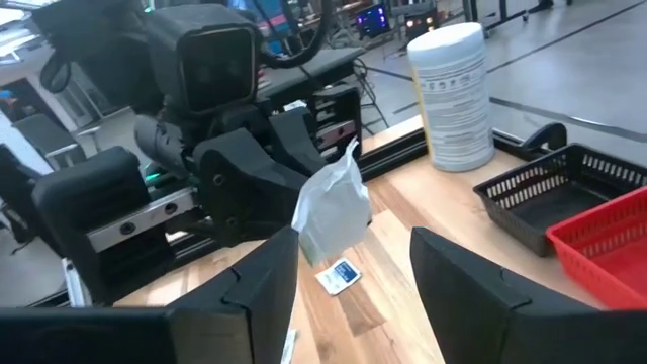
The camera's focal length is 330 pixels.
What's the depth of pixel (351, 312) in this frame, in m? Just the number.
0.392
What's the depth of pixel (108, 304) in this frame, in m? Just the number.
0.146
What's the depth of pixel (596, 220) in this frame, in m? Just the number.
0.328
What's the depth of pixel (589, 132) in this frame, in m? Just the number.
1.882
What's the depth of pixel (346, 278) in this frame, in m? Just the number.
0.440
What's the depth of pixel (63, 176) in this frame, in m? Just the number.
0.131
